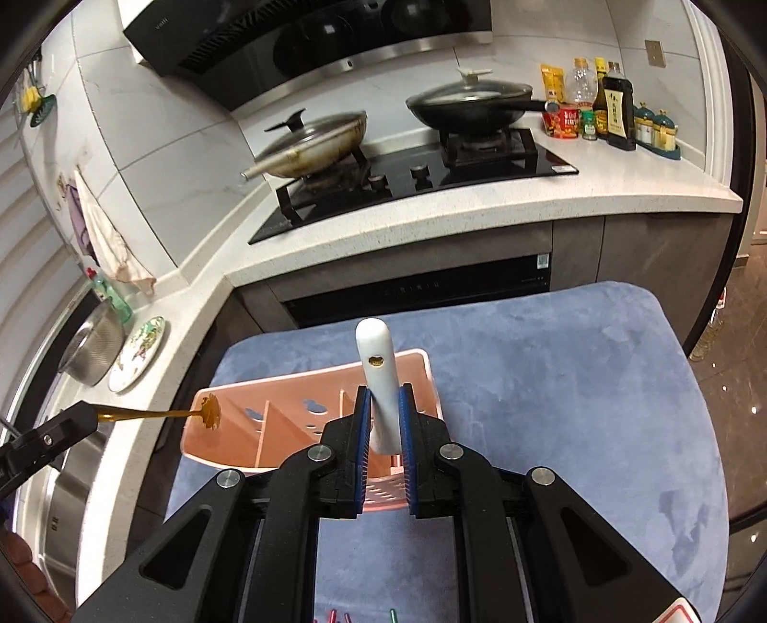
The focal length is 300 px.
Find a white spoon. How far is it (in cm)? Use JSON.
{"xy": [379, 384], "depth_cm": 11.5}
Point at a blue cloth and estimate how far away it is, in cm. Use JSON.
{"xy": [552, 393], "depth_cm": 26.3}
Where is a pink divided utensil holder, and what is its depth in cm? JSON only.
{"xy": [297, 422], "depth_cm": 22.3}
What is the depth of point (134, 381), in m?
0.41
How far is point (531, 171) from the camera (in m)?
0.49
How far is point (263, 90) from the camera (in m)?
0.68
